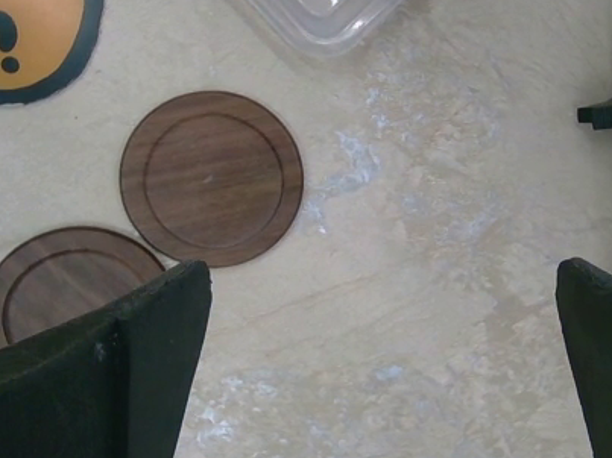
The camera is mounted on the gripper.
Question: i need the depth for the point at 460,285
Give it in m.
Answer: 0.344

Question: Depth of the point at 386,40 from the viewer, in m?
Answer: 0.314

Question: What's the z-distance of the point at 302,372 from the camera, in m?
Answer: 0.341

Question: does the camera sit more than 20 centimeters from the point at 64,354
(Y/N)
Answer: N.

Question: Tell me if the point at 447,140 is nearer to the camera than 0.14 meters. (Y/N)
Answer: N.

